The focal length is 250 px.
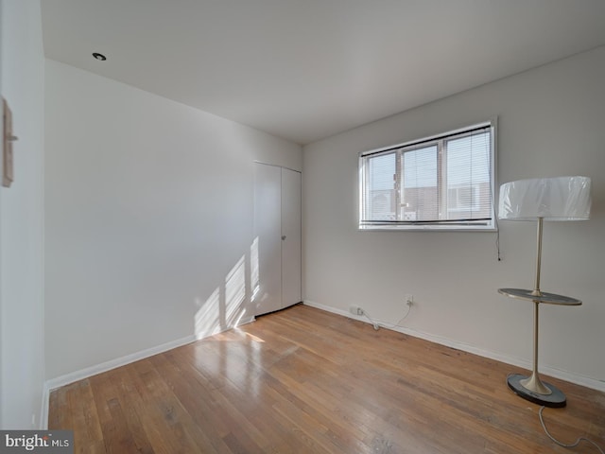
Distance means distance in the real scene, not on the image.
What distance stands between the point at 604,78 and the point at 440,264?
190 centimetres

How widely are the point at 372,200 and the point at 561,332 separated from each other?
2137 mm

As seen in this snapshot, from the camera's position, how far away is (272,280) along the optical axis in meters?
3.65

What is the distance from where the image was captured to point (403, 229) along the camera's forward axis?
2.94m

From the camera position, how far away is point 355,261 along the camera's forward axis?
3.42m

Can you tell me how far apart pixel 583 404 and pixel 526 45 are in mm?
2665

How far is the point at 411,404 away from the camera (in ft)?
5.83

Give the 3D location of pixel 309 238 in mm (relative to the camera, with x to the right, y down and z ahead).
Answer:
(117, 195, 4055)

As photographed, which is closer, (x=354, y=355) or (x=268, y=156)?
(x=354, y=355)

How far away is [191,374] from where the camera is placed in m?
2.14

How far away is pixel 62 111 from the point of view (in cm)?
199

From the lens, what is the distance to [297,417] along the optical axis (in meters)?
1.65

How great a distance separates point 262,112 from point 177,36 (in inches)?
48.8

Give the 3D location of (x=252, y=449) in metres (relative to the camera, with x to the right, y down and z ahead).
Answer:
(-0.29, 1.28, 1.41)

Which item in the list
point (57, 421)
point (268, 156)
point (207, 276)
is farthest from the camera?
point (268, 156)

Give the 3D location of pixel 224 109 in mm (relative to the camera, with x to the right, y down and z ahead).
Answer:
(-899, -1357, 2836)

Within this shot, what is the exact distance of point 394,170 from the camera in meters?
3.10

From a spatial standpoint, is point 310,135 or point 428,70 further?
point 310,135

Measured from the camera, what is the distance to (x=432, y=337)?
272 centimetres

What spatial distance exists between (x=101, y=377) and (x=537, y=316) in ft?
11.6

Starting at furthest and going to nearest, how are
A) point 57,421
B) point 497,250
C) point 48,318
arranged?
point 497,250, point 48,318, point 57,421

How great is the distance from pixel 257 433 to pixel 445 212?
260 centimetres
